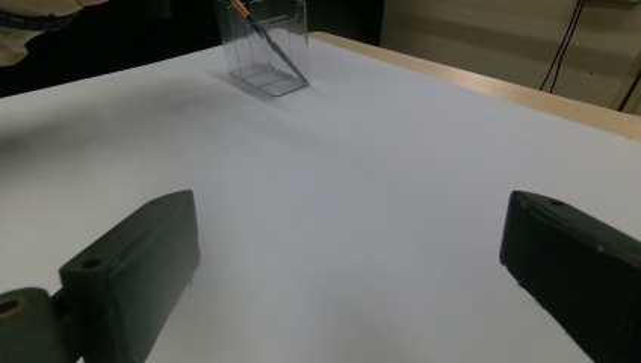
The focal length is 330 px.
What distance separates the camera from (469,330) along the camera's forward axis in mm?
171

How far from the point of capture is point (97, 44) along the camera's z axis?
699 millimetres

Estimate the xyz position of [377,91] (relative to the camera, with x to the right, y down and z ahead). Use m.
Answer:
(0.071, -0.111, 0.408)

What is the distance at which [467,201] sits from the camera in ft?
0.808

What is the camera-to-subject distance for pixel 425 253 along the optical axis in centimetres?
21.2

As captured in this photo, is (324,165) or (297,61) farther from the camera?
(297,61)

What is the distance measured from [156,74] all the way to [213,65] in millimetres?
87

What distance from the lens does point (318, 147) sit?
31.8 cm

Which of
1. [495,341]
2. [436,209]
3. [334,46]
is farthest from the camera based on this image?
[334,46]

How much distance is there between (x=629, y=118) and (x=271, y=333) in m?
0.442

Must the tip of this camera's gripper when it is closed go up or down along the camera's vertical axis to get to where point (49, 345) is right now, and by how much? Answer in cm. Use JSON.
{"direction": "down", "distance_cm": 1.8}

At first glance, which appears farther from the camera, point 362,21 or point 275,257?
point 362,21

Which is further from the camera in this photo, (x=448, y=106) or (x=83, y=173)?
(x=448, y=106)

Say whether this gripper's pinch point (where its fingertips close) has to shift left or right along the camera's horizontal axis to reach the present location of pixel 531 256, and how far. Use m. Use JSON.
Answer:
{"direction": "right", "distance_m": 0.044}

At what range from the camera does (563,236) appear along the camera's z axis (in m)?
0.072

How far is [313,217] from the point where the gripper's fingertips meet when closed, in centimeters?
13.4

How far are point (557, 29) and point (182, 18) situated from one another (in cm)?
122.9

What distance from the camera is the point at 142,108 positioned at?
409 mm

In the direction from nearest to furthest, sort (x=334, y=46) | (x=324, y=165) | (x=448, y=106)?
(x=324, y=165), (x=448, y=106), (x=334, y=46)

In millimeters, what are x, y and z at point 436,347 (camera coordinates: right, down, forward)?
(59, 84, 166)

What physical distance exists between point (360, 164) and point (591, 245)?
230 mm

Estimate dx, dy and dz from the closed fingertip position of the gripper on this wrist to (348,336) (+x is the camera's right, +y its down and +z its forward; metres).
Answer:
(0.006, 0.076, 0.061)

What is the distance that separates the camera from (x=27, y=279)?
215 millimetres

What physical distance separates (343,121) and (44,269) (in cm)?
27.9

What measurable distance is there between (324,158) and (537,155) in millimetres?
188

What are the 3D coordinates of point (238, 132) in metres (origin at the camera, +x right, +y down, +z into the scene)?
(-0.087, -0.052, 0.349)

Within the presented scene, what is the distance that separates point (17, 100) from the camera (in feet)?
1.502
